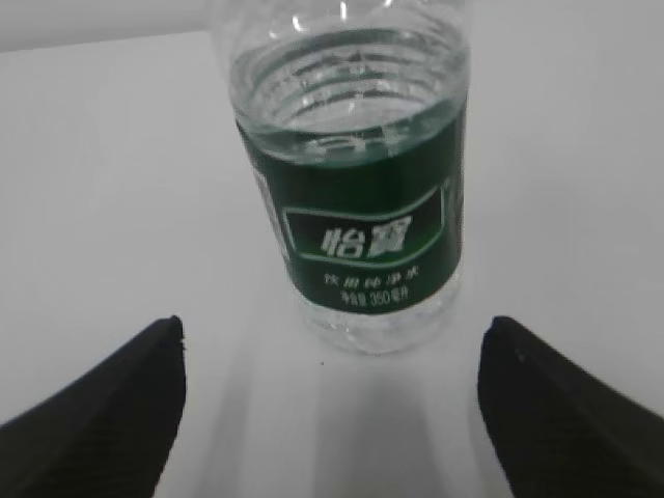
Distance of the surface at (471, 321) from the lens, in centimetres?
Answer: 17.3
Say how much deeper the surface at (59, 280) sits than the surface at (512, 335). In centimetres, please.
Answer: 10.6
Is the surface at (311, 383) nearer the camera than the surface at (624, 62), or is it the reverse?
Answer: surface at (311, 383)
